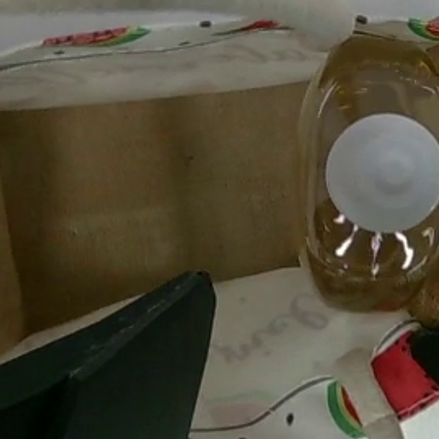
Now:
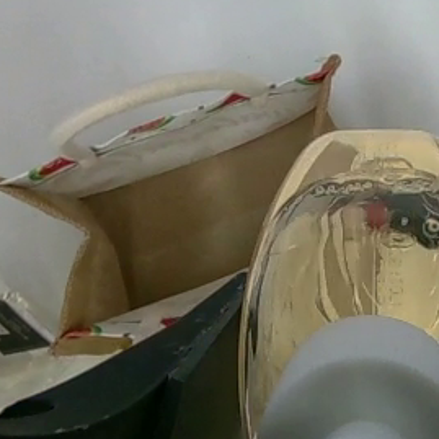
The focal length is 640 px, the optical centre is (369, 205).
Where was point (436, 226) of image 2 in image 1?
moved
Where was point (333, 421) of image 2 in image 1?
moved
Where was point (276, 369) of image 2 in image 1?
moved
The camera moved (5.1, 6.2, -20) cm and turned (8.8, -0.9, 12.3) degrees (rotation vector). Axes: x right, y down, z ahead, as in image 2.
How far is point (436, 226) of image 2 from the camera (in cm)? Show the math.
In image 1: it moved, so can't triangulate
Estimated depth: about 11.1 cm
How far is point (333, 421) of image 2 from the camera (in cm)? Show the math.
In image 1: it moved, so can't triangulate
Estimated depth: about 8.1 cm
